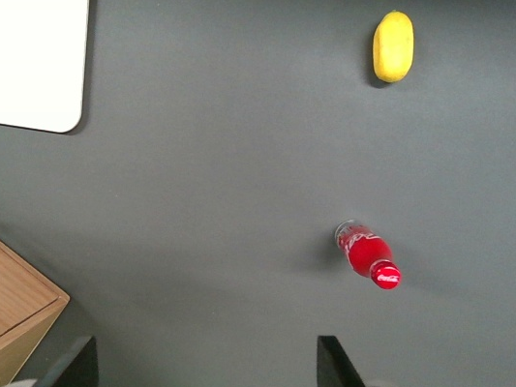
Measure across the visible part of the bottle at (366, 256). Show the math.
Real span ~ 4.8 cm
Edges: (354, 269), (382, 240)
Span in pixels = sqrt((382 - 354)**2 + (269 - 240)**2) = 40 px
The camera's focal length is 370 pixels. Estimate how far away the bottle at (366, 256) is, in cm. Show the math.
Depth = focal length * real span / span in pixels = 370 * 4.8 / 40 = 44.4 cm
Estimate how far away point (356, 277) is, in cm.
57.2
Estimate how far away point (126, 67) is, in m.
0.551
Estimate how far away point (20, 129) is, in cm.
58.4
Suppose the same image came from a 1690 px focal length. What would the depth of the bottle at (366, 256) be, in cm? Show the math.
Depth = focal length * real span / span in pixels = 1690 * 4.8 / 40 = 202.8 cm
